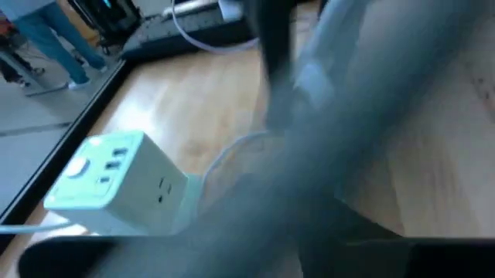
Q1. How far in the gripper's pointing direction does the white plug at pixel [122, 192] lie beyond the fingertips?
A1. Close to 5.0 centimeters.

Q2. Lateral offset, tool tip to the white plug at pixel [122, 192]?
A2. About 9.6 centimeters to the left, I think.

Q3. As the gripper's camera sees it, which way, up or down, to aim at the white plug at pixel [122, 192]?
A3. Camera frame says down.

